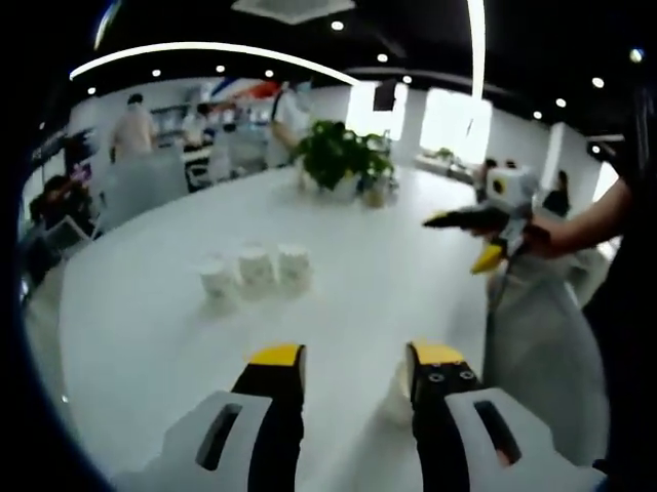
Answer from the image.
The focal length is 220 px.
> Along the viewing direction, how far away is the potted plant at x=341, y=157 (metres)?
roughly 0.68m
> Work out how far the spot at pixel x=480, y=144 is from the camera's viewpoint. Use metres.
roughly 3.81m
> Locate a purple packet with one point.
I'd need a view that shows the purple packet, and this one doesn't.
